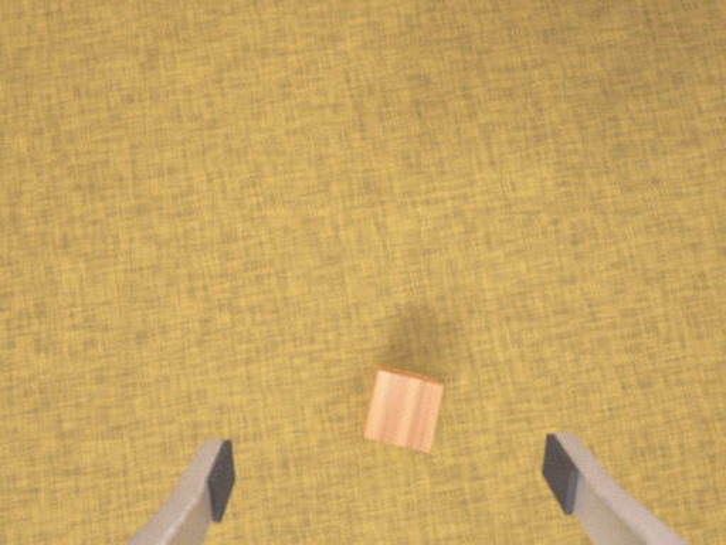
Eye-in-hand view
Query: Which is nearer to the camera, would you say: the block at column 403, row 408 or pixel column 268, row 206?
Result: block at column 403, row 408
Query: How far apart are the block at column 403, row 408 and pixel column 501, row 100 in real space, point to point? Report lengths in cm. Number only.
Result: 18.0
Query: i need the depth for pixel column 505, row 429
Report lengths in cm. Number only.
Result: 23.7
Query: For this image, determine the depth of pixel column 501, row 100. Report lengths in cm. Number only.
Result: 25.6
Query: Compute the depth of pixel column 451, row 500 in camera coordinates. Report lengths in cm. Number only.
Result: 23.3
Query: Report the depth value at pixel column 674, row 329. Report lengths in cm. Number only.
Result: 24.2
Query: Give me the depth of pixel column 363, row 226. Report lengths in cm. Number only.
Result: 24.8
